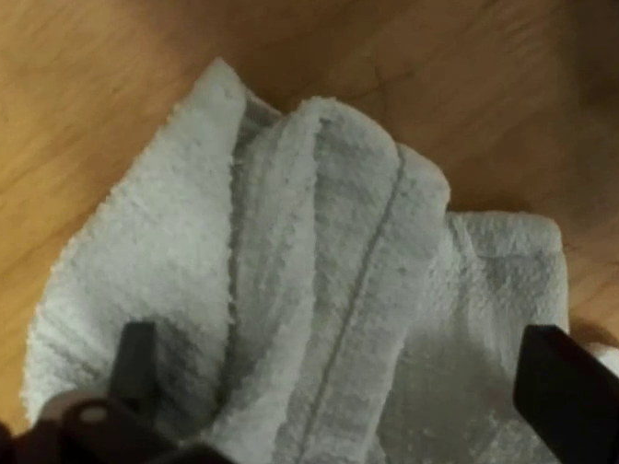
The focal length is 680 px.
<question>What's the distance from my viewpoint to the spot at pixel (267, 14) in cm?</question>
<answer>about 17.0 cm</answer>
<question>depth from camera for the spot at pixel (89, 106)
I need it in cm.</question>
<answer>about 17.8 cm</answer>
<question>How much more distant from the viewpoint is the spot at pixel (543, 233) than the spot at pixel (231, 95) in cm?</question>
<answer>about 2.5 cm</answer>
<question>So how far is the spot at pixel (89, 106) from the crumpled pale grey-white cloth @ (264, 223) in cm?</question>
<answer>about 6.2 cm</answer>
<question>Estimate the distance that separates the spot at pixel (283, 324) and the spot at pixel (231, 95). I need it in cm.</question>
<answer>about 5.7 cm</answer>
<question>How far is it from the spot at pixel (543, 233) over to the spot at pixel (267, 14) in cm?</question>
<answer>about 9.2 cm</answer>
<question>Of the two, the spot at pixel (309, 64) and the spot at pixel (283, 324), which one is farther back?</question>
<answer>the spot at pixel (309, 64)</answer>
